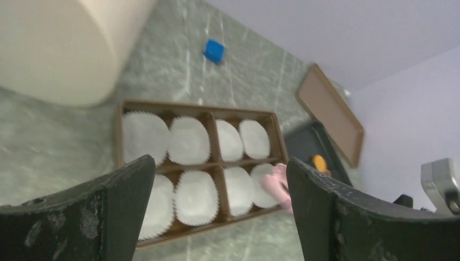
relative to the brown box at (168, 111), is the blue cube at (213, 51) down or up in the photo Up
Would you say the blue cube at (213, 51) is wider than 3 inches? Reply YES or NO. NO
